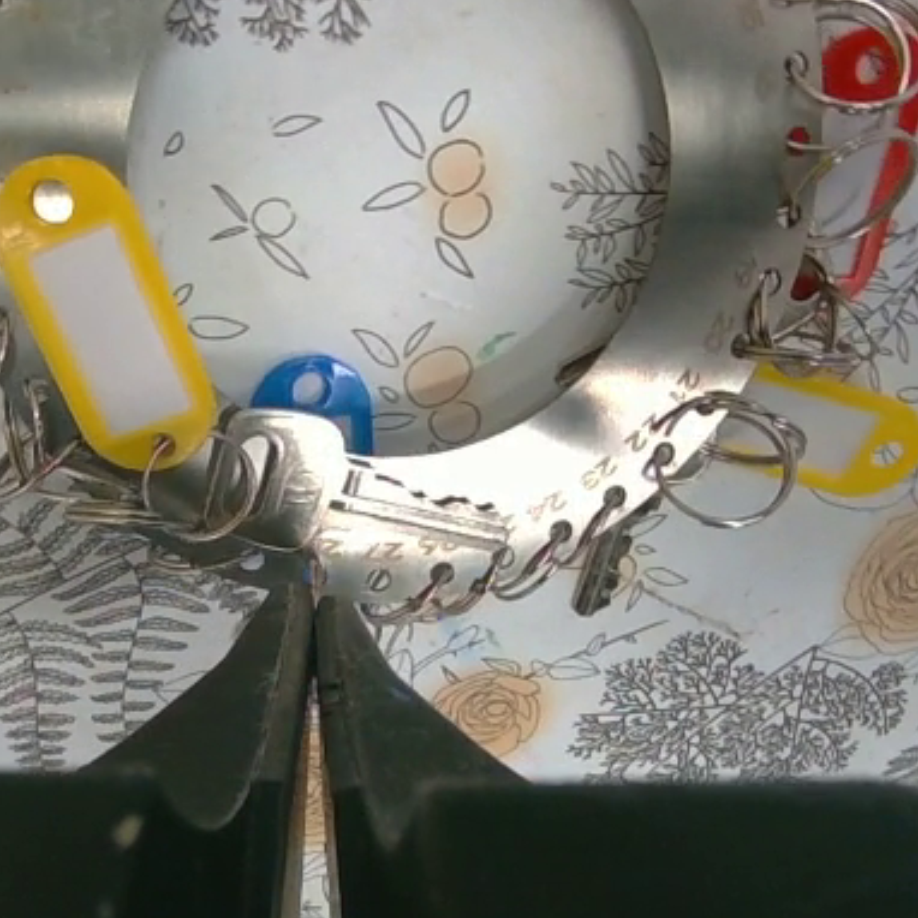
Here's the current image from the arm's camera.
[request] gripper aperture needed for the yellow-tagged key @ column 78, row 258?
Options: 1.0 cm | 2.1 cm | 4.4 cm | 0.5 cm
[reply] 2.1 cm
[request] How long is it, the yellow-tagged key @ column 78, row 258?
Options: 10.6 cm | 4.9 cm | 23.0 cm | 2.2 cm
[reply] 4.9 cm
